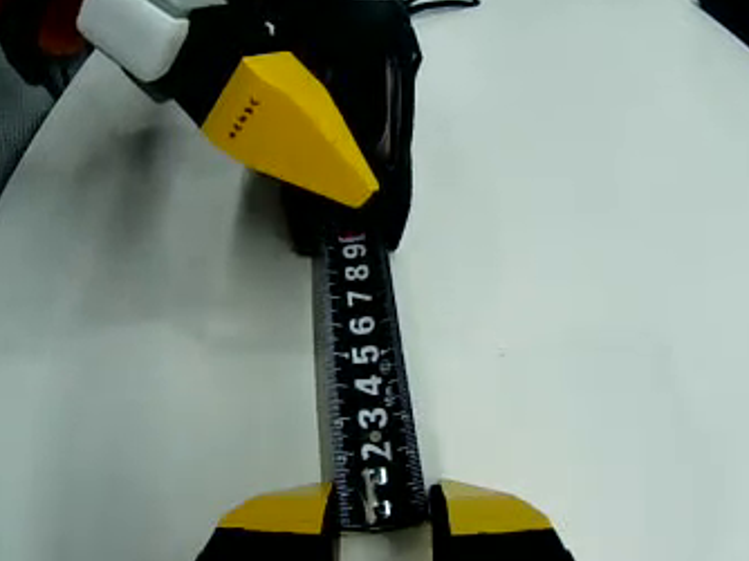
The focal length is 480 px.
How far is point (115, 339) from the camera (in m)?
0.154
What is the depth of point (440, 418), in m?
0.137
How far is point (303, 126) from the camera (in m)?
0.119
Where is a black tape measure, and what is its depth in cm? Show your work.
Position in the image: (368, 427)
Edge pixels: (319, 387), (404, 374)
Size in pixels = √((404 − 319)² + (387 − 374)²) = 86 px
Real size ≈ 2.4 cm
Depth = focal length × real size ÷ size in pixels = 480 × 2.4 ÷ 86 = 13.4 cm
